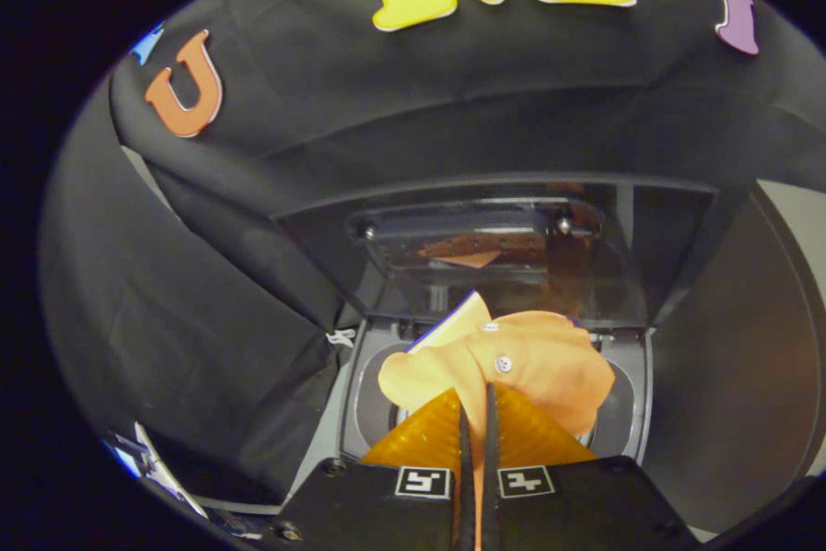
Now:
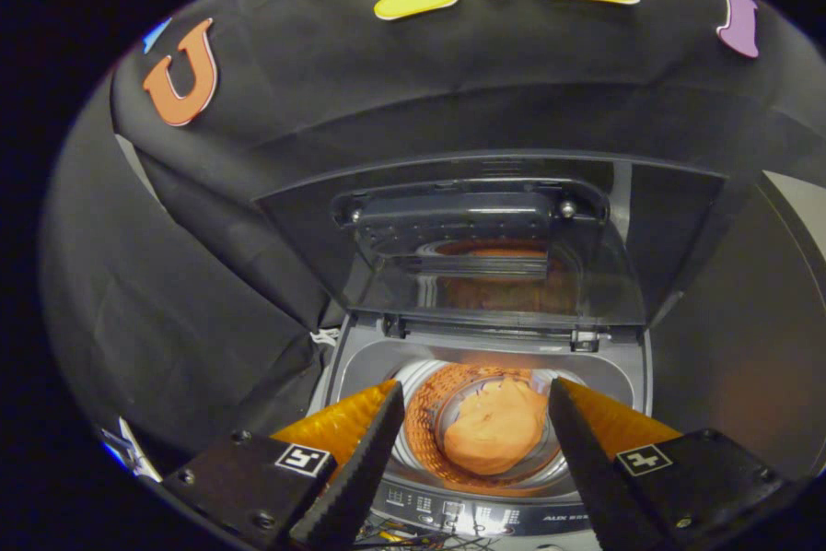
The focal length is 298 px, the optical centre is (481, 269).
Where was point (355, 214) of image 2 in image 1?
[369, 231]
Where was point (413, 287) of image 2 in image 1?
[425, 294]
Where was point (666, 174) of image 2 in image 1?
[657, 190]
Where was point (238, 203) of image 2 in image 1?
[250, 211]
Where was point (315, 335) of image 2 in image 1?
[331, 336]
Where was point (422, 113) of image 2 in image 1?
[428, 122]
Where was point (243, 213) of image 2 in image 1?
[256, 220]
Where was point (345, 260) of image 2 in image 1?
[358, 268]
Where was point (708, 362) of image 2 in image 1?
[705, 363]
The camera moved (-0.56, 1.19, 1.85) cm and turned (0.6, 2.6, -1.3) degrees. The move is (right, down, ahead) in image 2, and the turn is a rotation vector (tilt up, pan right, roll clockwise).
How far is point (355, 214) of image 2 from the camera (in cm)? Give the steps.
Match in image 1: (369, 231)
Lens distortion: too large to triangulate
Estimated depth ≈ 20.0 cm
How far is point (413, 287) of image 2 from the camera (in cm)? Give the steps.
Match in image 1: (425, 294)
Lens distortion: small
Corrected for the turn = (425, 294) rotated by (-0.6, -2.6, 1.3) degrees = (410, 296)
Shift in y = 296 - 287 = 9 px, too small to triangulate
Estimated depth ≈ 27.3 cm
